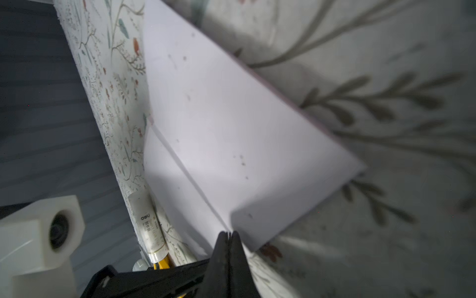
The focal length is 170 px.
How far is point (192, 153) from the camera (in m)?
0.105
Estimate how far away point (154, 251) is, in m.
0.234
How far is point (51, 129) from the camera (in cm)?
46.8
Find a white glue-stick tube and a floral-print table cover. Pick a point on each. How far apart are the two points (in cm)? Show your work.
White glue-stick tube: pixel (149, 230), depth ~ 23.3 cm
Floral-print table cover: pixel (374, 63), depth ~ 3.8 cm
Difference in the image plane ~ 19.3 cm
Depth difference = 23.3 - 3.8 = 19.5 cm
Straight-line distance = sqrt(difference in the image plane**2 + depth difference**2) = sqrt(19.3**2 + 19.5**2) = 27.4 cm
